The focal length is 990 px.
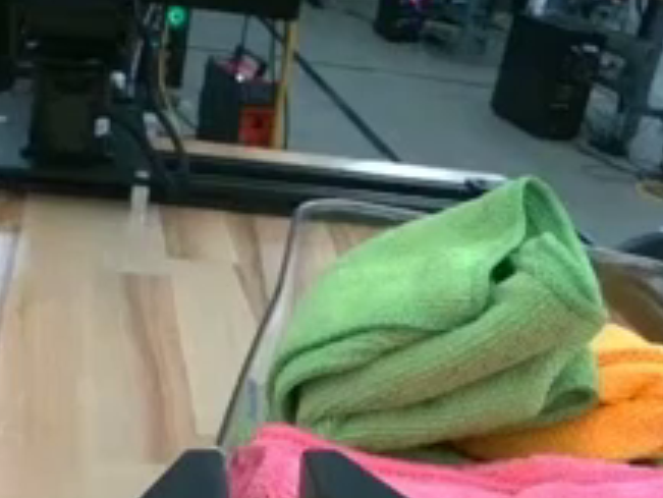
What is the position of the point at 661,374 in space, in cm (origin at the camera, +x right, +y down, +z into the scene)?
(10.5, 4.1, 33.6)

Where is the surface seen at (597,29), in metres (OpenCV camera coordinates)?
(1.115, -0.936, 4.548)

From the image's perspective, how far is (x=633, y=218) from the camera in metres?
3.776

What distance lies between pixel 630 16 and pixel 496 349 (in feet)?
15.588

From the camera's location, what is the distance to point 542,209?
1.167 ft

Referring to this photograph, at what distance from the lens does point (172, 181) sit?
704 mm

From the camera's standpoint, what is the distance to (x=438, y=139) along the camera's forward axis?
4215 millimetres

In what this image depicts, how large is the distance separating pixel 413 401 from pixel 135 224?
1.295 feet

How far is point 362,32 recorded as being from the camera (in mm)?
5787

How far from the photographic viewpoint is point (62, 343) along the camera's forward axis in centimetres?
47.8

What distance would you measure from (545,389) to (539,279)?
0.033 meters

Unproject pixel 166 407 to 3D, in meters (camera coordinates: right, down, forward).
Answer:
(-0.075, 0.072, 0.442)

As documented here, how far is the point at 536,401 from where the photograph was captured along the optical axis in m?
0.304

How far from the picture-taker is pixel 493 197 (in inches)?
14.37

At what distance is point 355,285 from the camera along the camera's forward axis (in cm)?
33.2

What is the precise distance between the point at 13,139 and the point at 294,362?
1.489 feet

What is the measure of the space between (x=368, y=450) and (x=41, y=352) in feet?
0.738

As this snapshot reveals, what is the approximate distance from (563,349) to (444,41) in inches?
214.15
